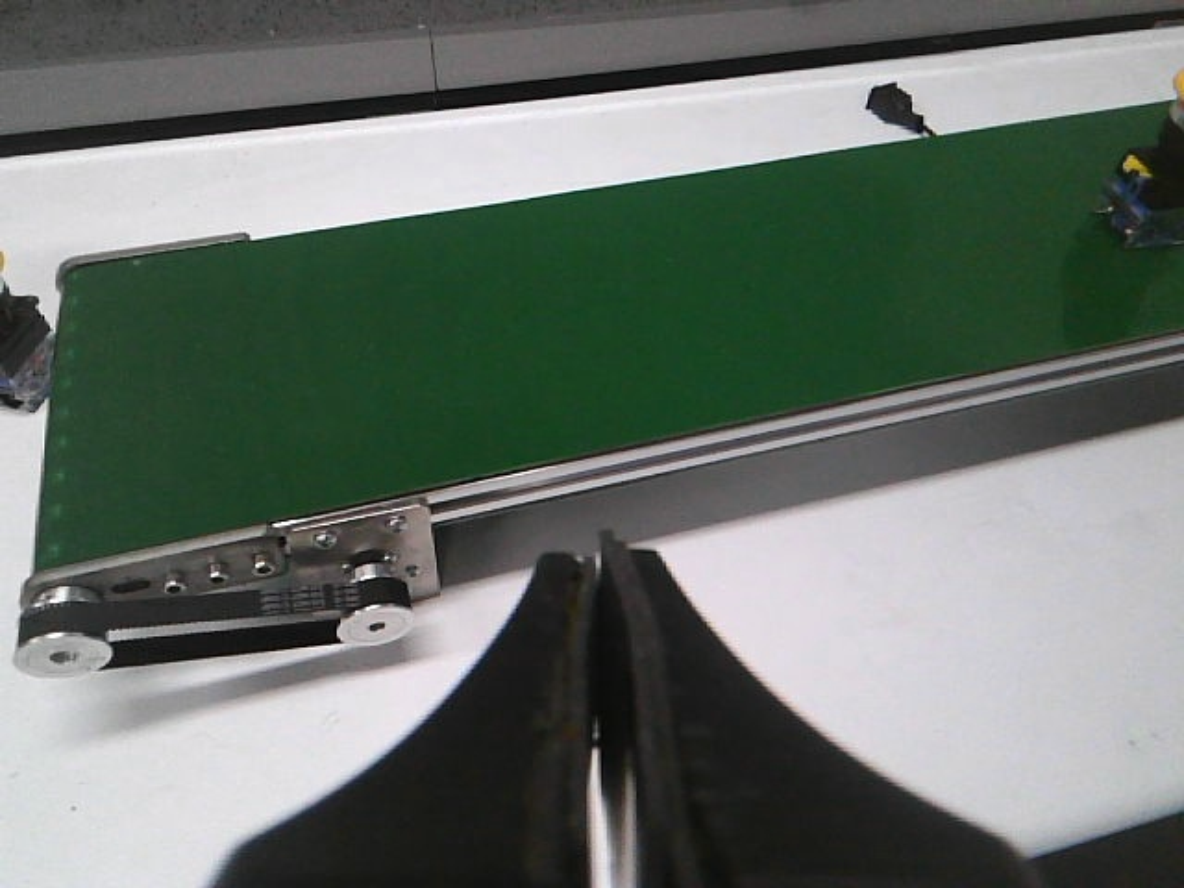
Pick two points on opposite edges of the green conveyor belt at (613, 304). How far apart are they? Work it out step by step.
Physical size: about 47.5 cm
Edges: (51, 420), (1094, 205)
Apparent size = sqrt((1094 - 51)^2 + (420 - 205)^2) = 1065 px
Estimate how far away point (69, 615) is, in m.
0.290
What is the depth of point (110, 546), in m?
0.307
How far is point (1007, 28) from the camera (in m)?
0.682
